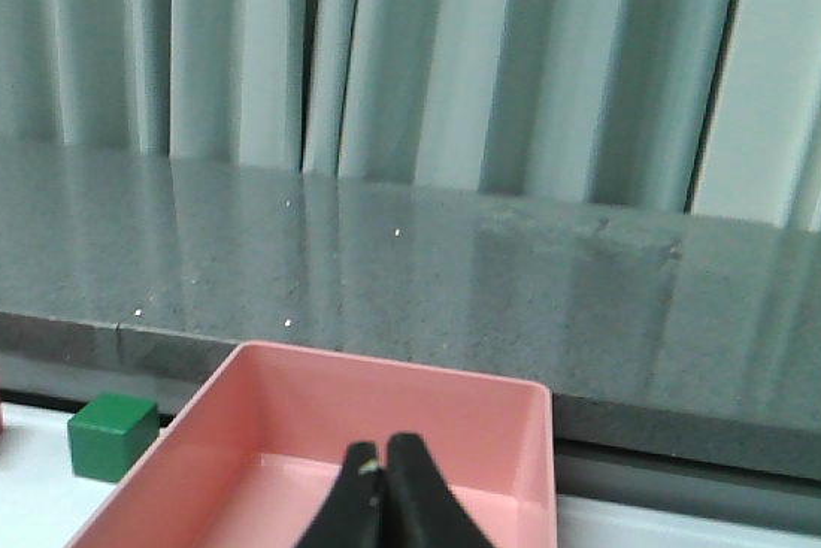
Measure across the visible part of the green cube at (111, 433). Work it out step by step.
Actual size ≈ 6.5 cm
Endpoints: (104, 480), (118, 394)
Size in pixels = √((118 − 104)² + (480 − 394)²) = 87 px
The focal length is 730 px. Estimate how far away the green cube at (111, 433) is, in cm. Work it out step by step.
Distance from the camera = focal length × actual size / size in pixels = 730 × 6.5 / 87 = 54.5 cm
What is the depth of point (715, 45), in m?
1.040
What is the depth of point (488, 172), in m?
1.164
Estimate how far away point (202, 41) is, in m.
1.148
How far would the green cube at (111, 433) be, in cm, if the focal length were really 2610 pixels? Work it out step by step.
Distance from the camera = focal length × actual size / size in pixels = 2610 × 6.5 / 87 = 195.0 cm
